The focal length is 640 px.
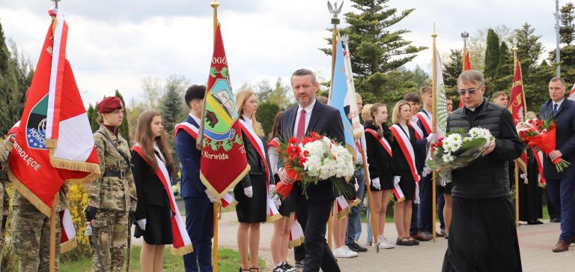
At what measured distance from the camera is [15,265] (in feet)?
26.6

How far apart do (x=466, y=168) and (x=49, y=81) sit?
404 cm

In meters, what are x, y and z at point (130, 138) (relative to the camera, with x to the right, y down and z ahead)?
(-6.65, 0.10, 27.30)

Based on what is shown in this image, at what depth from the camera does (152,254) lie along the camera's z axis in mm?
6832

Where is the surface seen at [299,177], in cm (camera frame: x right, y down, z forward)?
(12, 41, 640)

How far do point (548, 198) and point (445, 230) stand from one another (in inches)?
172

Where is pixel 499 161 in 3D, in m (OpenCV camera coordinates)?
(1.99, 0.24, 6.05)

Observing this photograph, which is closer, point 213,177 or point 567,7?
point 213,177

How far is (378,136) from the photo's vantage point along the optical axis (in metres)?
10.2

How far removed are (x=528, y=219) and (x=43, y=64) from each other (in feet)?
35.0

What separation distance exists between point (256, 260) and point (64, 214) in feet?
7.70

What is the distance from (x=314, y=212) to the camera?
646 cm

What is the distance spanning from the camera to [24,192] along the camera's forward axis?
5953 mm

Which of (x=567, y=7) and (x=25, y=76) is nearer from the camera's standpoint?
(x=25, y=76)

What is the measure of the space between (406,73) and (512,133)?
26009 millimetres

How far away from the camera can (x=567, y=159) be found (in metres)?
10.0

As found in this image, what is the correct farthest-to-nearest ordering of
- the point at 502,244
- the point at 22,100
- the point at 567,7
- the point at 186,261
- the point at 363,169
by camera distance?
the point at 567,7 → the point at 22,100 → the point at 363,169 → the point at 186,261 → the point at 502,244

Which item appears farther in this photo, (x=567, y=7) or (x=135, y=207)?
(x=567, y=7)

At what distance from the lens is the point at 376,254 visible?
9.82 m

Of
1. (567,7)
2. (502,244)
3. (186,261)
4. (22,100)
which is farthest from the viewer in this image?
(567,7)

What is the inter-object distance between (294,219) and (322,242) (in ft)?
5.97

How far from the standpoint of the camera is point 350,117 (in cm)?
912

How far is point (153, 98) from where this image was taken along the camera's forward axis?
71.8m
